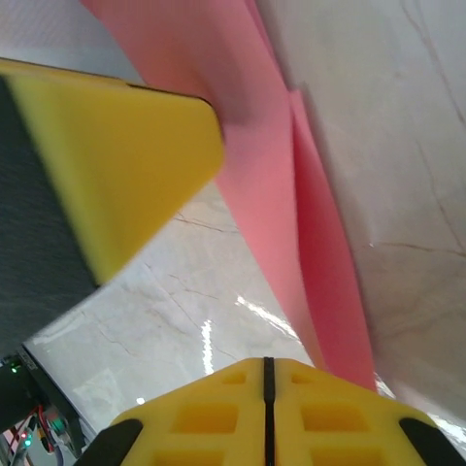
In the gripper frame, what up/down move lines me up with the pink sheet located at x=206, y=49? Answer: 0.072 m up
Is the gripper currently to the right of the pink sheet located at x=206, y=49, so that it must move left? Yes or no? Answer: yes
